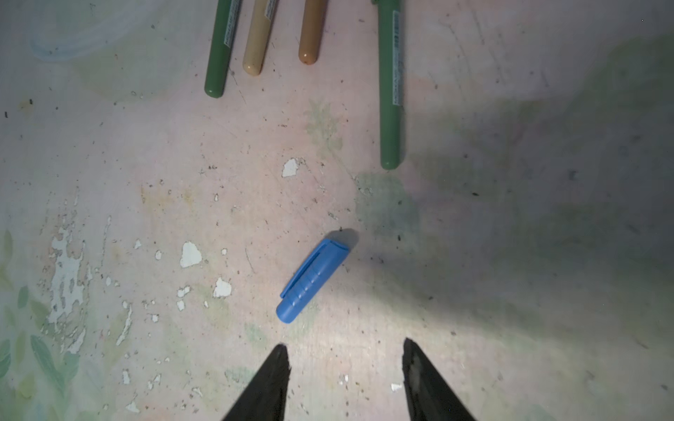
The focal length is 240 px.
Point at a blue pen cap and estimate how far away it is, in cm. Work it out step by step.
Position in the image: (313, 281)
Opposite edges: (277, 316), (339, 242)
Apparent size = √((339 − 277)² + (316 − 242)²) = 97 px
Physical size ≈ 5.8 cm
Depth = focal length × physical size / apparent size = 240 × 5.8 / 97 = 14.4 cm
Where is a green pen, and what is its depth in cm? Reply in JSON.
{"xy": [390, 91], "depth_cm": 12.1}
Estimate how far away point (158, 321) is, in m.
0.188
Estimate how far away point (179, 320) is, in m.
0.182
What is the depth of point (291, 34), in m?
0.146
